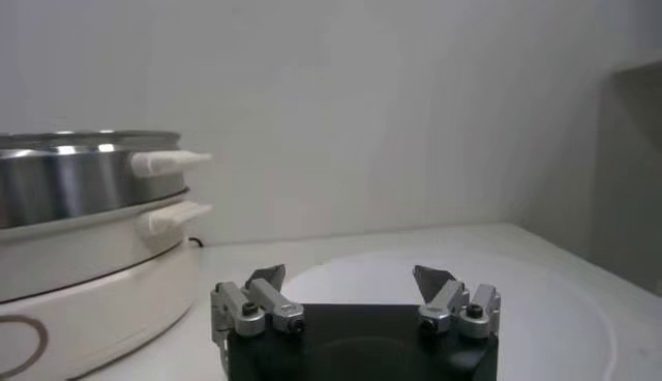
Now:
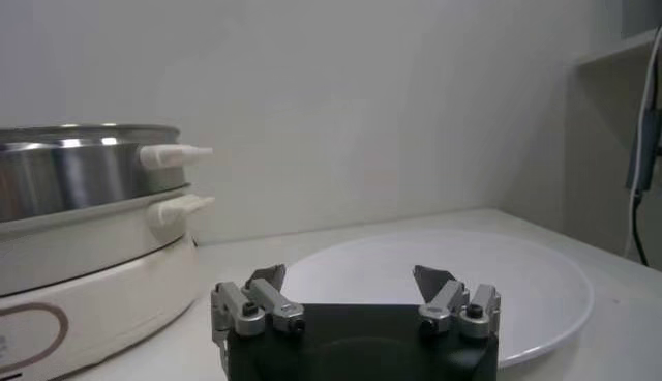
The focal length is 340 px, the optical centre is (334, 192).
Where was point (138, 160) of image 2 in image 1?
[129, 169]
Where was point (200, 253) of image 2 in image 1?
[202, 255]
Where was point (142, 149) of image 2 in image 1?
[133, 157]
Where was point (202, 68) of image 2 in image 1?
[214, 69]
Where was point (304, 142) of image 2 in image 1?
[315, 147]
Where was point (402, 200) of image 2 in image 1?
[415, 210]
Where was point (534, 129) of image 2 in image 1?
[560, 142]
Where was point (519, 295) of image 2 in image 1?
[531, 332]
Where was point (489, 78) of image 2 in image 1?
[514, 85]
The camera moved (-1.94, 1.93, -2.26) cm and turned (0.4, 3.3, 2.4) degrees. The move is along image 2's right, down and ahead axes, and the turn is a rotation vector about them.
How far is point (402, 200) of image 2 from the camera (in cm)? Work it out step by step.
Same point in image 1: (415, 210)
Lens distortion: small
With the camera's turn undone = (415, 210) rotated by (-0.4, -3.3, -2.4) degrees = (395, 209)
Parallax in y = 209 - 200 = 9 px, too small to triangulate
Estimated depth ~ 73.5 cm
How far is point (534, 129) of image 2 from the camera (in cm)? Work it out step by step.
Same point in image 1: (560, 142)
Lens distortion: small
With the camera's turn undone = (560, 142) rotated by (-0.4, -3.3, -2.4) degrees = (530, 137)
Parallax in y = 137 - 129 = 8 px, too small to triangulate
Estimated depth ~ 73.2 cm
